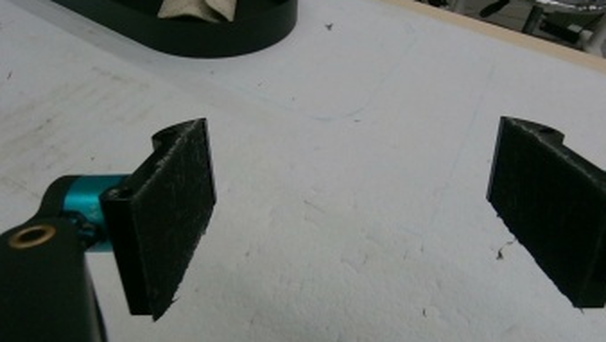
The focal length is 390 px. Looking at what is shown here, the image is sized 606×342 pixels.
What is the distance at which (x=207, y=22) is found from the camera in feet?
1.018

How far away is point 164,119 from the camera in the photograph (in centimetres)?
25.5

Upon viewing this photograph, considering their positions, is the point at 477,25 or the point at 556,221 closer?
the point at 556,221

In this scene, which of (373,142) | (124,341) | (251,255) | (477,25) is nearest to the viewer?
(124,341)

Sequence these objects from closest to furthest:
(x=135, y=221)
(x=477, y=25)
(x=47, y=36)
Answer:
(x=135, y=221) < (x=47, y=36) < (x=477, y=25)

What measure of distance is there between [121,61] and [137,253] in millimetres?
265

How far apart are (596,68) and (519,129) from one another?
0.327m

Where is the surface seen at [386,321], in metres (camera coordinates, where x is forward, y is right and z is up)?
(0.172, 0.037, -0.067)

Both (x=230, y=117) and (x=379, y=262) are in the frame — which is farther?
(x=230, y=117)

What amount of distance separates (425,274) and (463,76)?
0.627 feet

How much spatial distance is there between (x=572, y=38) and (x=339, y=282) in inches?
83.30

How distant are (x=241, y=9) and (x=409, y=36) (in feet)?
0.521

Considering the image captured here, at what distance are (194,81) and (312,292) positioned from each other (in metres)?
0.181

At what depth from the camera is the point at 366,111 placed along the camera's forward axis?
0.894ft

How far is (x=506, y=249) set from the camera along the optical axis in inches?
7.86

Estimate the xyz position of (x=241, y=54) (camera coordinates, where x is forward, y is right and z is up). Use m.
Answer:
(0.311, -0.049, 0.093)

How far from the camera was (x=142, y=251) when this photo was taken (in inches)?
2.99

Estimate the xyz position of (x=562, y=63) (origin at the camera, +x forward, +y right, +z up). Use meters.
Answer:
(0.335, 0.233, 0.097)

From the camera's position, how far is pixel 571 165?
8.2 centimetres

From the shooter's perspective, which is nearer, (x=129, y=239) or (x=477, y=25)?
(x=129, y=239)

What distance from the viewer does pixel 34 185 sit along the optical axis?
0.215 meters

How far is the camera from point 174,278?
89mm

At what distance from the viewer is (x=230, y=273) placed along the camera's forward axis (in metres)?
0.185
